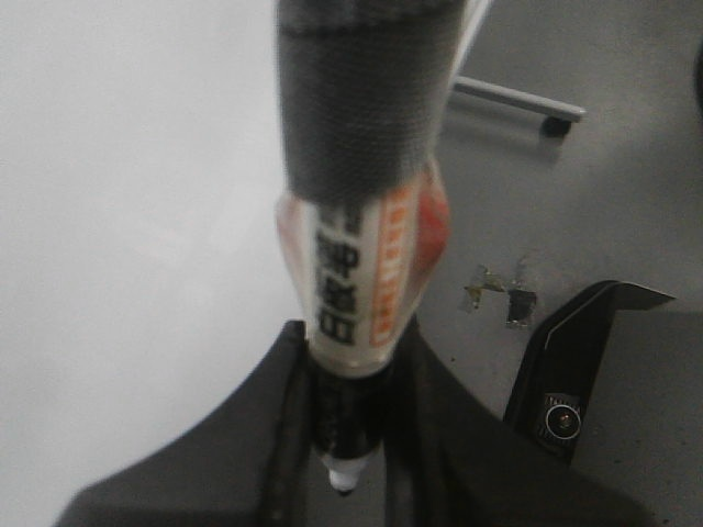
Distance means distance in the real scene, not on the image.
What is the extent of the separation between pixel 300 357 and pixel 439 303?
3.192 ft

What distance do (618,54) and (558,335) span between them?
0.680m

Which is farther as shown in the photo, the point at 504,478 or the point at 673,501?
the point at 673,501

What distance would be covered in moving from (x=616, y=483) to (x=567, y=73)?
86.9 cm

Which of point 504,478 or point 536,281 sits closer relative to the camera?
point 504,478

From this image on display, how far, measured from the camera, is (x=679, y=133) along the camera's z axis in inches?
43.45

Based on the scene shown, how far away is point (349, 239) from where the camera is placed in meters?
0.086

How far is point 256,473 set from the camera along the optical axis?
6.1cm

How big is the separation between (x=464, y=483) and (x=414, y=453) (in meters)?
0.018

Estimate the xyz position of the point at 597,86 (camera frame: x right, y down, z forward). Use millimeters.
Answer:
(528, -331, 1173)

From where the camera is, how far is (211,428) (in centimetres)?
7.4

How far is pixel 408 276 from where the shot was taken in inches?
3.81

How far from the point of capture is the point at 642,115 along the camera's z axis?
3.710ft

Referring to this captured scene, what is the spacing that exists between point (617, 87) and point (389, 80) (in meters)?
1.266

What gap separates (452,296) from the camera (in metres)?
1.054

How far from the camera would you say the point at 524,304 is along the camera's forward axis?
40.81 inches

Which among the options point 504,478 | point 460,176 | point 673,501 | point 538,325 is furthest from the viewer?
point 460,176

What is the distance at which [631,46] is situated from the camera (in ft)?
3.934

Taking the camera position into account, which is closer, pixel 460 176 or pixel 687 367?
pixel 687 367

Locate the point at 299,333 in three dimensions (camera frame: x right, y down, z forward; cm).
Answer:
(-1.1, 1.9, 11.0)

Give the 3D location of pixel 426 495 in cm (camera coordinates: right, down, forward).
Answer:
(1.0, 3.4, 7.2)

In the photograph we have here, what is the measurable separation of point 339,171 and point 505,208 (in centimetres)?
107.1

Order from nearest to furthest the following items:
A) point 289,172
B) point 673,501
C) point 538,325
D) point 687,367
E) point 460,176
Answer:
point 289,172 < point 673,501 < point 687,367 < point 538,325 < point 460,176
